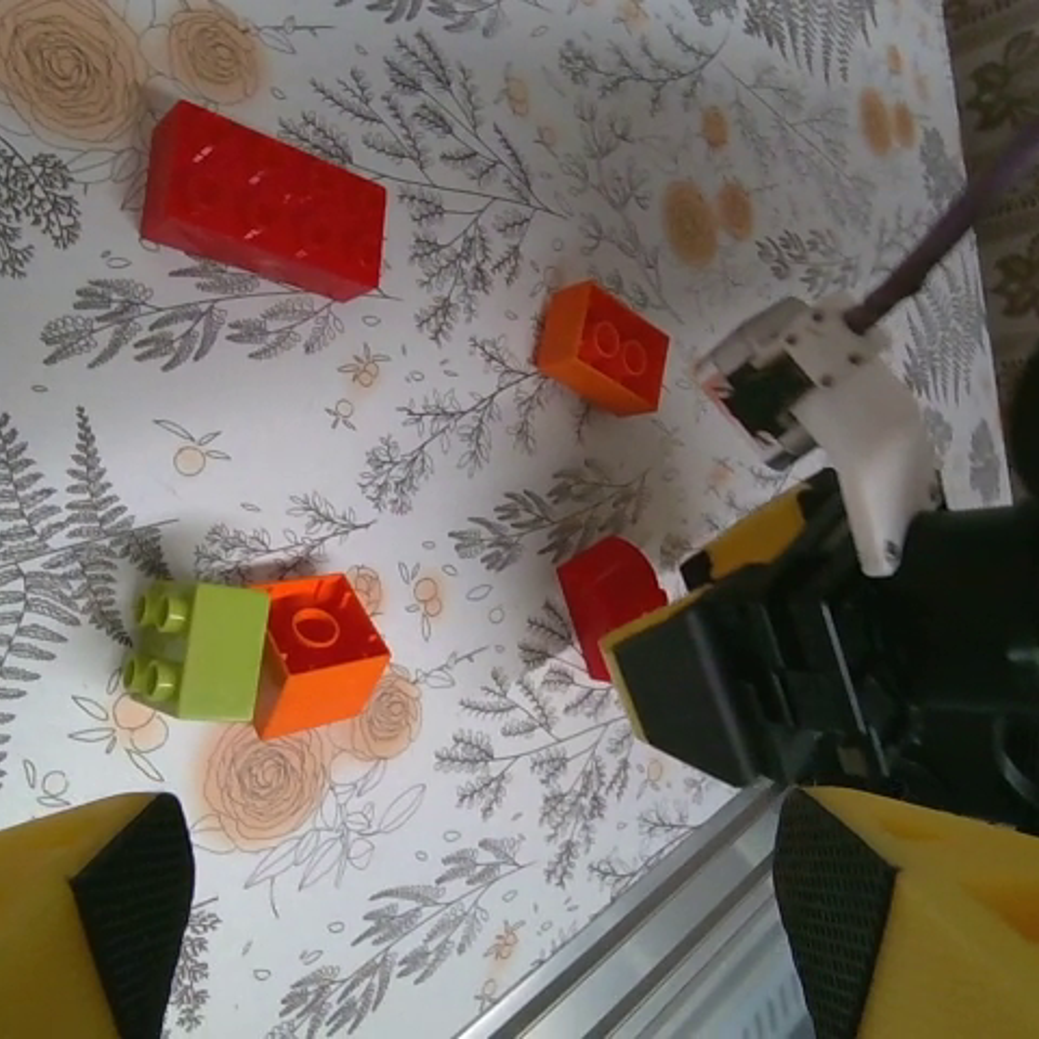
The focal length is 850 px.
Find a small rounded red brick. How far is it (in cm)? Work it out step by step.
Position in the image: (607, 602)
Edge pixels: (572, 627), (659, 583)
Span in pixels = sqrt((659 - 572)^2 + (627 - 583)^2) = 97 px
True span ≈ 3.6 cm
Depth = focal length * true span / span in pixels = 850 * 3.6 / 97 = 31.5 cm
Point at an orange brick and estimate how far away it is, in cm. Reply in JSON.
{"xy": [319, 652], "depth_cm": 22.1}
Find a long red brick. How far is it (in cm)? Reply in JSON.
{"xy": [265, 200], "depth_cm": 22.3}
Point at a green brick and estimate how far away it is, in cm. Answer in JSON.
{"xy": [195, 650], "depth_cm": 19.5}
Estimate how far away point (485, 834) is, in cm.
28.9
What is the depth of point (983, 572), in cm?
21.0
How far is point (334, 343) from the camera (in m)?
0.258
